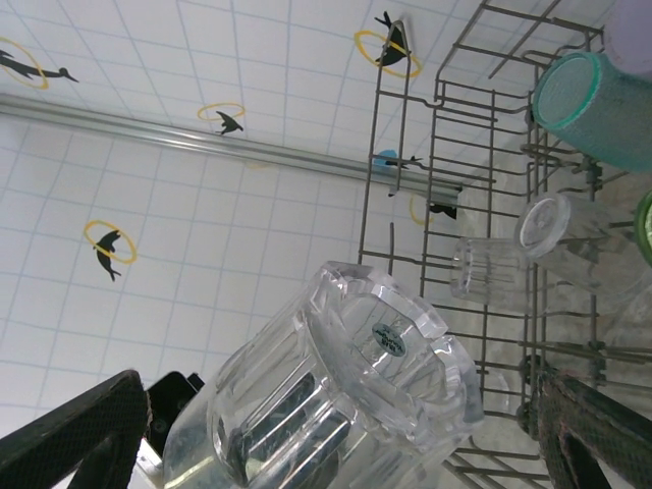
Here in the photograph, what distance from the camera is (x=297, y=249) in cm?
81.0

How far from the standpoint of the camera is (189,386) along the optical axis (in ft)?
0.822

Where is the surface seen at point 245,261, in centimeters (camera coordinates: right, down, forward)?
(-16.8, 3.2, 79.0)

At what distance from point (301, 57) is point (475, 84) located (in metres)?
0.247

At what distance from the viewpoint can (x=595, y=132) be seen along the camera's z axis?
0.284 meters

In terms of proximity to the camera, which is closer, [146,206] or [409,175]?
[146,206]

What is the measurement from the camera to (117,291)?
29.31 inches

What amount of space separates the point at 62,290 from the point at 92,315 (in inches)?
2.83

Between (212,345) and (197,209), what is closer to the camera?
(212,345)

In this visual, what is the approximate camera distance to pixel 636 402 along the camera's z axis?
13.50 inches

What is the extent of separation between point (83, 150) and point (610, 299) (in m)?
0.900

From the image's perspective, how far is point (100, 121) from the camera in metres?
0.778

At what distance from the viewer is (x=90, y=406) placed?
0.244ft

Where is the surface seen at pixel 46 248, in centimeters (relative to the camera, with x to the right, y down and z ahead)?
(-53.3, 0.6, 74.2)

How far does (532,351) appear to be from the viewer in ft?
1.524

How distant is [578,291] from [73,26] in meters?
0.741

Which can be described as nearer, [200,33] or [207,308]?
[200,33]

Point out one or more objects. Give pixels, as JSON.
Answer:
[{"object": "clear cup", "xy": [336, 391]}]
